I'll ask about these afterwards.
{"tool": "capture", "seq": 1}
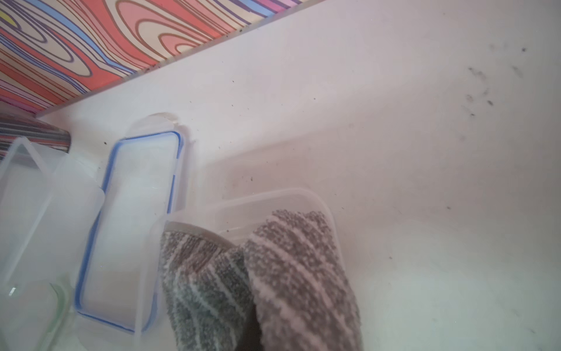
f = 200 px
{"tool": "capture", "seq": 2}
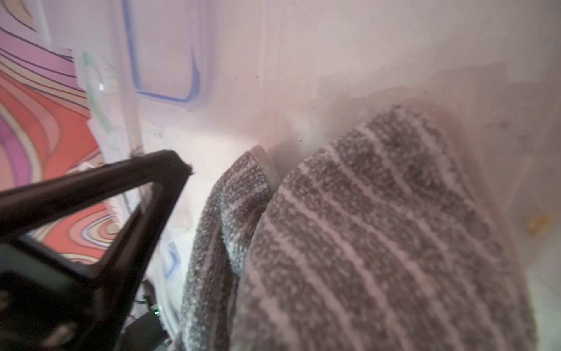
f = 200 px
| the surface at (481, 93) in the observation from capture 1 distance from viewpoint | 17.7 cm |
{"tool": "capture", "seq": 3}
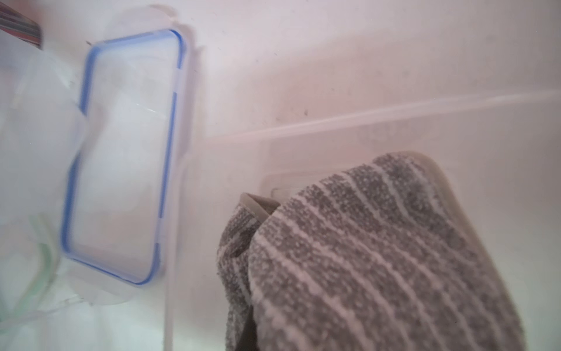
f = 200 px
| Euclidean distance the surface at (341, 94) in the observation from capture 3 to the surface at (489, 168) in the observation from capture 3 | 10.1 cm |
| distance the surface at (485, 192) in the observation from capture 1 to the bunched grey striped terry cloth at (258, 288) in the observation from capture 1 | 20.5 cm |
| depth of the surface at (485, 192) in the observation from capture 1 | 16.0 cm |
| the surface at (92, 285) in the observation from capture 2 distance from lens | 8.0 cm |
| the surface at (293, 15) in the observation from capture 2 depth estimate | 10.4 cm |
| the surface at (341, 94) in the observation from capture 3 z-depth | 15.0 cm |
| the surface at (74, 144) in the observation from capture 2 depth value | 46.3 cm |
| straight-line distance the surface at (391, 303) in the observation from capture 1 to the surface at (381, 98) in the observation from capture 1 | 17.9 cm |
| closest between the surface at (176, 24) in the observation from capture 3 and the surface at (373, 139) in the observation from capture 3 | the surface at (373, 139) in the observation from capture 3 |
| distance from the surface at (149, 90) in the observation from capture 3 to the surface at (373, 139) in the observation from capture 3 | 22.1 cm |
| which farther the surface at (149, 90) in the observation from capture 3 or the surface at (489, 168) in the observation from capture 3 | the surface at (149, 90) in the observation from capture 3 |
